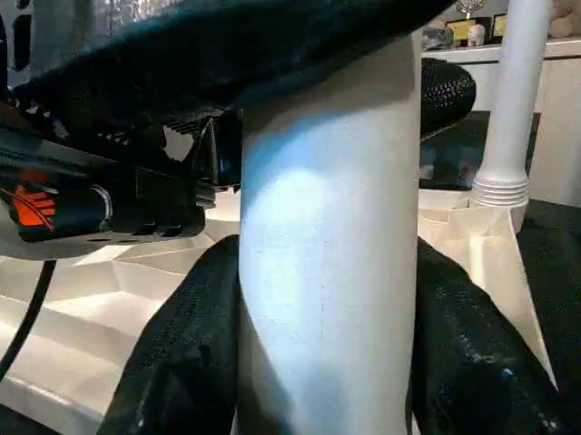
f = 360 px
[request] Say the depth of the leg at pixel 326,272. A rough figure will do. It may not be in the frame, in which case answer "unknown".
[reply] 71 mm
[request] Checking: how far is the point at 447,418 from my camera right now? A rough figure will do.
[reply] 66 mm
